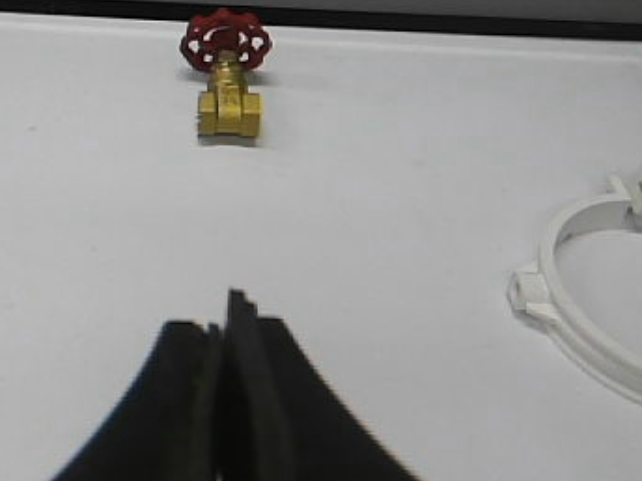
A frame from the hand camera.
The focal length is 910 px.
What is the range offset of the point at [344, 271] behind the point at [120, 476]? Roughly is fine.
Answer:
Approximately 36 cm
